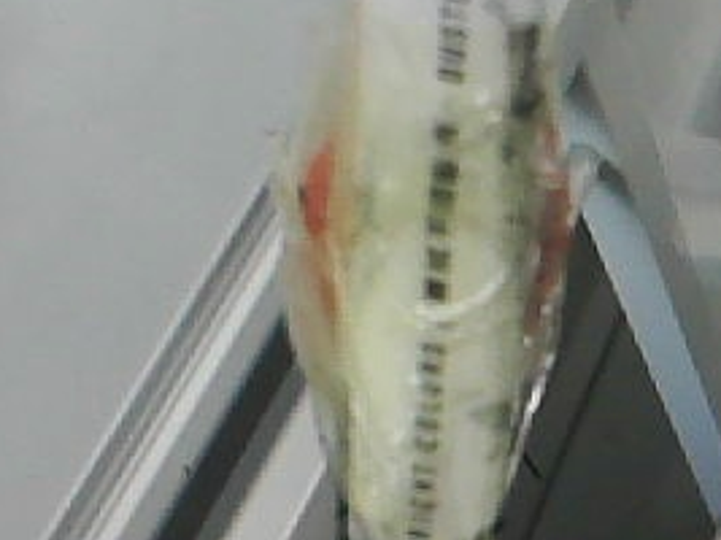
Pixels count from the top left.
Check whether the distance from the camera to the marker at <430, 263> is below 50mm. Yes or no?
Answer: No.
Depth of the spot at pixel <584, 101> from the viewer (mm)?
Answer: Approximately 332mm.
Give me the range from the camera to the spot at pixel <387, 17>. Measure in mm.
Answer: Approximately 83mm.
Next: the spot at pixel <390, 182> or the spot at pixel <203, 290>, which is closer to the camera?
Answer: The spot at pixel <390, 182>.
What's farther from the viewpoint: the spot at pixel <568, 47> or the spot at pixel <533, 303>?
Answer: The spot at pixel <568, 47>.
